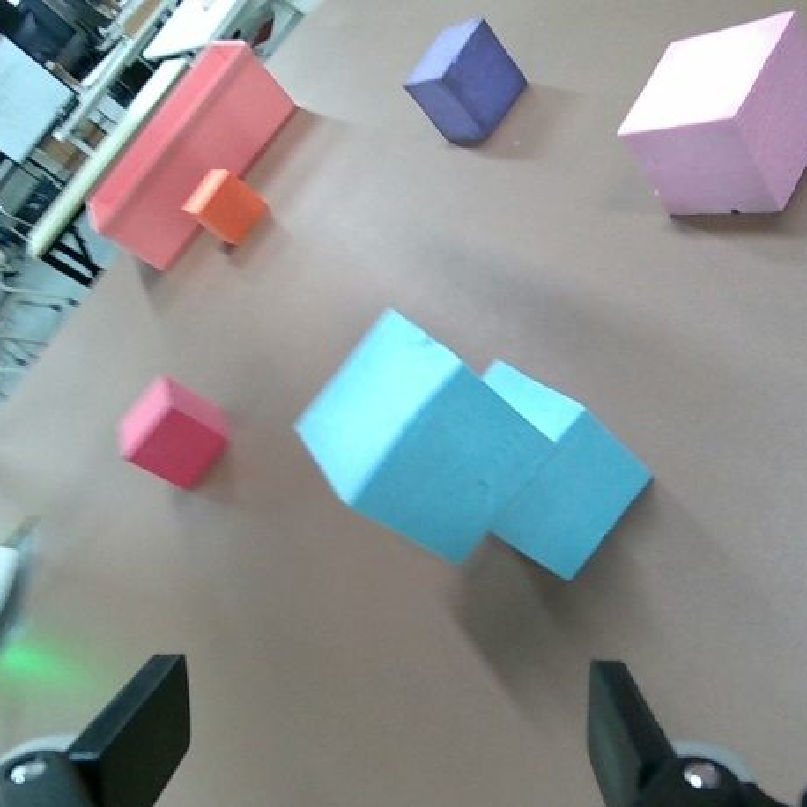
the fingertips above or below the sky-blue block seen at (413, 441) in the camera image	below
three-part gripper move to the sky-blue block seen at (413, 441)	3 millimetres to the right, 47 millimetres up and 67 millimetres forward
